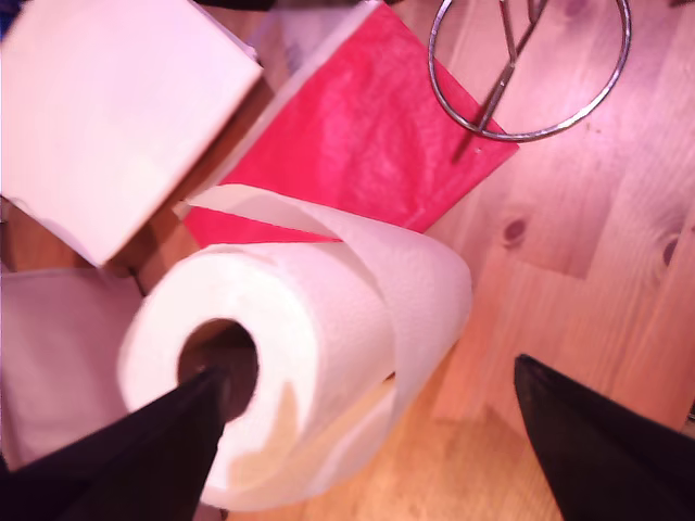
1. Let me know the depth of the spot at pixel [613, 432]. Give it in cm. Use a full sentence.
The distance from the camera to the spot at pixel [613, 432] is 9.0 centimeters.
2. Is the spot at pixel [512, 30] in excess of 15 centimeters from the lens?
Yes.
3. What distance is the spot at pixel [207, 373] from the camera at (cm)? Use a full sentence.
Looking through the camera, the spot at pixel [207, 373] is about 12.2 centimeters away.
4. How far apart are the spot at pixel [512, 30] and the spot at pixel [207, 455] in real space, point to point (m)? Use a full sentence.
The distance of the spot at pixel [512, 30] from the spot at pixel [207, 455] is about 0.352 meters.
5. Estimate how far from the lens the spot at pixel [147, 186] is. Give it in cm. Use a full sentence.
The camera is separated from the spot at pixel [147, 186] by 40.2 centimeters.
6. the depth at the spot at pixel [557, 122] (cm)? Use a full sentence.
From the viewpoint of this photo, the spot at pixel [557, 122] is 34.6 centimeters away.
